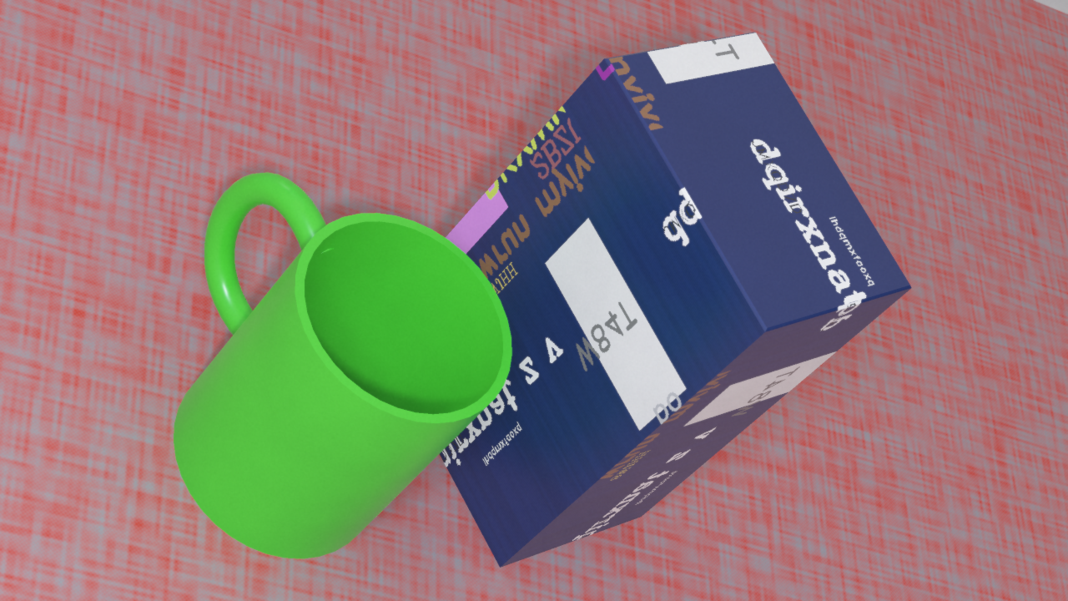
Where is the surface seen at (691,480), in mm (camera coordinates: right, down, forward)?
(57, 65, 854)

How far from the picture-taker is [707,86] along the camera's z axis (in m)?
0.721

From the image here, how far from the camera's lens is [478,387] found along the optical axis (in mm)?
721

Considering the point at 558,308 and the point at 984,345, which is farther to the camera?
the point at 984,345

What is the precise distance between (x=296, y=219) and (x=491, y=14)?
0.236 meters

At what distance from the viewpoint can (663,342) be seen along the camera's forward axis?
709 millimetres

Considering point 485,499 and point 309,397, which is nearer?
point 309,397

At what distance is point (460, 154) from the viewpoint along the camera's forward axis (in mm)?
881

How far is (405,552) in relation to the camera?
772mm

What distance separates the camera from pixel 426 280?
737 millimetres

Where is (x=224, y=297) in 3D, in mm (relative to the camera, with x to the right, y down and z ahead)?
(-99, -1, 756)

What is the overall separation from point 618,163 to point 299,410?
4.73 inches

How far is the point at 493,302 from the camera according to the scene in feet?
2.372

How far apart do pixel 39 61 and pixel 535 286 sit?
0.632 ft

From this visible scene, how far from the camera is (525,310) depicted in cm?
75.3

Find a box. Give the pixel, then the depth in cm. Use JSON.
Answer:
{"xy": [656, 287], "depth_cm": 70.7}

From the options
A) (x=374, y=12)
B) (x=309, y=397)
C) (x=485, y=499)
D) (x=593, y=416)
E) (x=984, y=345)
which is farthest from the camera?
(x=984, y=345)

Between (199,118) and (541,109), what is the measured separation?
15.1 centimetres
